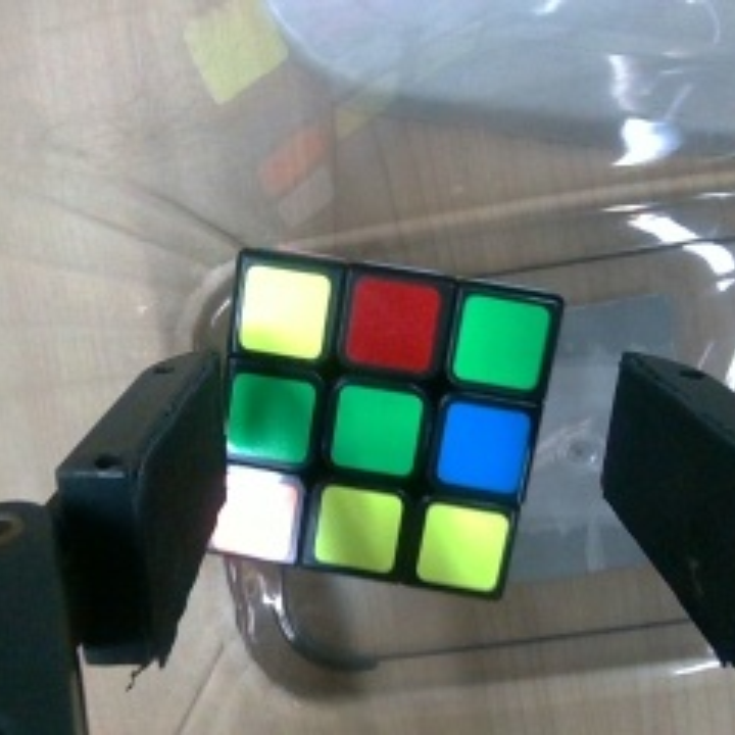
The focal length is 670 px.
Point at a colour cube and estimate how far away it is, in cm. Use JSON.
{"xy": [390, 359], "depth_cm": 9.1}
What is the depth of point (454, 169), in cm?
17.1
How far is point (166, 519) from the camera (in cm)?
7.6
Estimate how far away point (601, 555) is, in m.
0.180
